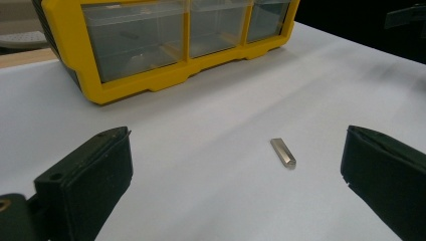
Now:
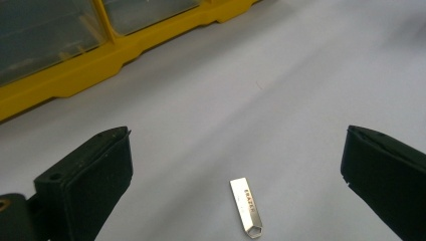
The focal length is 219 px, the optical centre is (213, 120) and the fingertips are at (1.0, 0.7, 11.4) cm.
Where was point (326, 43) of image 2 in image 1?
[321, 75]
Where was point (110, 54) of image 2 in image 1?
[183, 67]
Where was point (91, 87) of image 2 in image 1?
[167, 88]
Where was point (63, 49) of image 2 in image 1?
[153, 63]
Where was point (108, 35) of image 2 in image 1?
[184, 56]
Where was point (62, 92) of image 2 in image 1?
[152, 87]
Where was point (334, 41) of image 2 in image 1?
[326, 75]
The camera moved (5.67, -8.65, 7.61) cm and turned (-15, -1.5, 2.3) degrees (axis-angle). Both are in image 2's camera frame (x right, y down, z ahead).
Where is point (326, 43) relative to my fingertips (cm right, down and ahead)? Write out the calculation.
In image 1: (321, 75)
Lens distortion: small
With the camera's turn undone = (321, 75) rotated by (15, 1.5, -2.3) degrees = (336, 4)
Parallax in y = 4 - 43 = -39 px
Pixels from centre = 4 - 120 = -116 px
Depth = (focal length · move down - pixels from centre · move ahead) / parallax = (219 · (-8.65) - (-116) · 7.61) / (-39) = (-1894.35 - (-882.76)) / (-39) = -1011.59 / (-39) = 25.9 cm
Right of the camera ≈ 13.5 cm
Down from the camera ≈ -9.2 cm
Offset = (right, down, depth) - fingertips = (13.5, -9.2, 25.9) - (1.0, 0.7, 11.4) = (12.5, -9.9, 14.5) cm
If I closed now, would that point be between the fingertips? no
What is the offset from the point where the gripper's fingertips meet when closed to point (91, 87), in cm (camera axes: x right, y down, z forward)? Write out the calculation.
In image 1: (167, 88)
Lens distortion: small
With the camera's turn undone = (167, 88) rotated by (15, 1.5, -2.3) degrees = (167, 28)
Parallax in x = 167 - 91 = 76 px
Pixels from centre = 167 - 213 = -46 px
Depth = (focal length · move right - pixels from centre · move ahead) / parallax = (219 · 5.67 - (-46) · 7.61) / 76 = (1241.73 - (-350.06)) / 76 = 1591.79 / 76 = 20.9 cm
Right of the camera = (x - centre x) · depth / focal length = (91 - 213) · 20.9 / 219 = -11.6 cm
Down from the camera = (y - centre y) · depth / focal length = (87 - 120) · 20.9 / 219 = -3.1 cm
Offset = (right, down, depth) - fingertips = (-11.6, -3.1, 20.9) - (1.0, 0.7, 11.4) = (-12.6, -3.8, 9.5) cm
If I closed now, would that point be between the fingertips? no
